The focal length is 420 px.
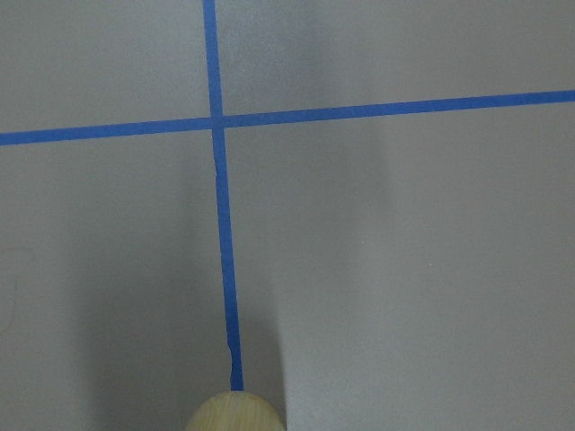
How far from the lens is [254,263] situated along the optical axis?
1.110 ft

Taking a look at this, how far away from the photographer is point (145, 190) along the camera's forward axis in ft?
1.113

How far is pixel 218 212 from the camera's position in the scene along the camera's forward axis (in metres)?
0.340

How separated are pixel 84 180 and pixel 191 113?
10.2 centimetres

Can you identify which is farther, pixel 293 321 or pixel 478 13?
pixel 478 13

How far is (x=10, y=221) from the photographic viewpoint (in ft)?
1.094

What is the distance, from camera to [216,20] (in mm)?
352

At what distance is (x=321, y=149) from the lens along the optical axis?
0.347 metres

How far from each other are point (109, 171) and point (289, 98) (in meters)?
0.160

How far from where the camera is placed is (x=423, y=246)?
34.4 centimetres

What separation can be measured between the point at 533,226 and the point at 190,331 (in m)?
0.296

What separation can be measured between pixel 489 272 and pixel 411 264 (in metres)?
0.065

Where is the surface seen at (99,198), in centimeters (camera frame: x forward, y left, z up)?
(33.7, 15.4, 1.2)

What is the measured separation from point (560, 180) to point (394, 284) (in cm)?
16.8

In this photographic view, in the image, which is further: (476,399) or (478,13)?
(478,13)

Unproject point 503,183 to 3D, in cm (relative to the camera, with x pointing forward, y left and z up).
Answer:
(35.1, -18.2, 2.6)

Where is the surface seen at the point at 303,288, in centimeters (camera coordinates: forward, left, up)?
(33.8, -1.2, -6.1)

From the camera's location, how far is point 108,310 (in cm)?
33.1

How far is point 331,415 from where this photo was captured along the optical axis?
0.331 m

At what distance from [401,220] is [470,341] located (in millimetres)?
114
